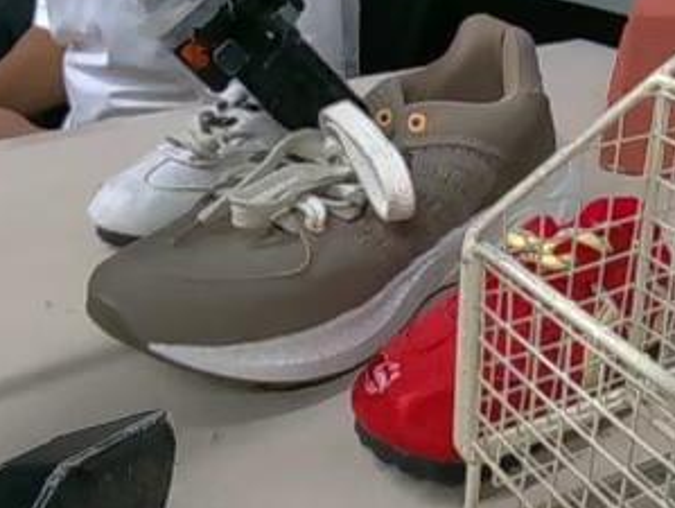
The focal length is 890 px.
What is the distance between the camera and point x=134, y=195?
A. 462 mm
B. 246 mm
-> A
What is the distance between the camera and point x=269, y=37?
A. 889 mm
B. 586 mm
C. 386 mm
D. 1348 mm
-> C
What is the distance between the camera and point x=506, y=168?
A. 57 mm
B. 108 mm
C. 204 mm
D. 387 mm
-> D
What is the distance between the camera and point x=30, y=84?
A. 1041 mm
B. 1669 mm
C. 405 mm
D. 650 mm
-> A
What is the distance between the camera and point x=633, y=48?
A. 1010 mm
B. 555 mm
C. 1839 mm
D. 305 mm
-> B
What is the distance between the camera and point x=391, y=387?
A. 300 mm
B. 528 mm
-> A
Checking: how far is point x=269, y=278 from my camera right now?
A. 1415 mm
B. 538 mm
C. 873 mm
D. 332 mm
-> D
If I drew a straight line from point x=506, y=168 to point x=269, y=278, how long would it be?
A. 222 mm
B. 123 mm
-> B
